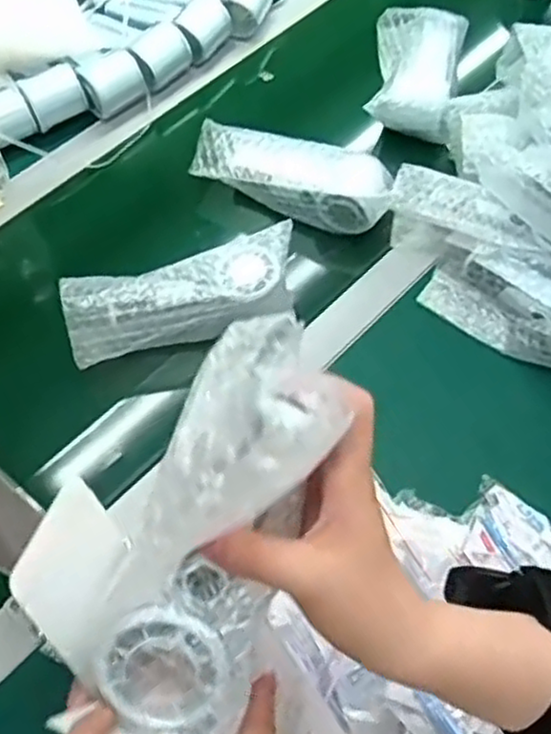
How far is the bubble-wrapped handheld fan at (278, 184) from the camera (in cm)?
71.3
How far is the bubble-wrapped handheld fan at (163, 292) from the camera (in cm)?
62.4
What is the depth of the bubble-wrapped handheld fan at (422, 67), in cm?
79.5
